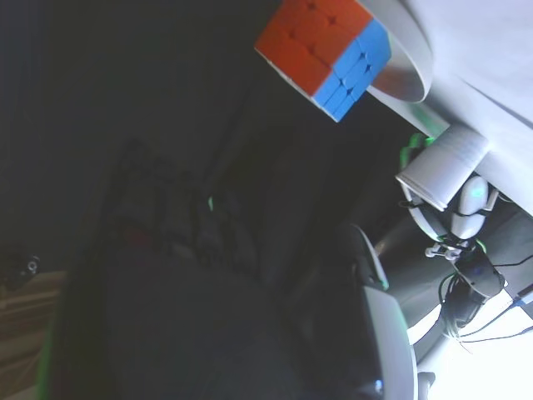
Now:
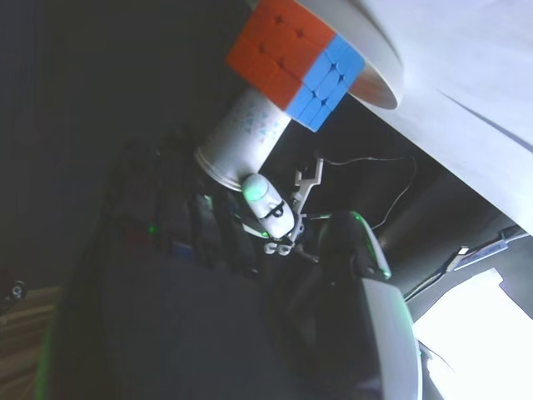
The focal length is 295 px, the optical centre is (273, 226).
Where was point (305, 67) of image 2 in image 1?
[335, 54]
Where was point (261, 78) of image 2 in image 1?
[290, 64]
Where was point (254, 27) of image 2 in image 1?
[285, 13]
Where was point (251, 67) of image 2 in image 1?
[281, 53]
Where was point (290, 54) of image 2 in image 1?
[321, 41]
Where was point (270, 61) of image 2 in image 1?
[300, 47]
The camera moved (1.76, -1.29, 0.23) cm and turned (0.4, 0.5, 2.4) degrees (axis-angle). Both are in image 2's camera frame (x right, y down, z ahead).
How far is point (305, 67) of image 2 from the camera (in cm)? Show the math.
Same point in image 1: (335, 54)
Lens distortion: too large to triangulate
Depth by eye ≈ 23.1 cm
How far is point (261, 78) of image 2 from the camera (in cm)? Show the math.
Same point in image 1: (290, 64)
Lens distortion: too large to triangulate
Depth by eye ≈ 24.8 cm
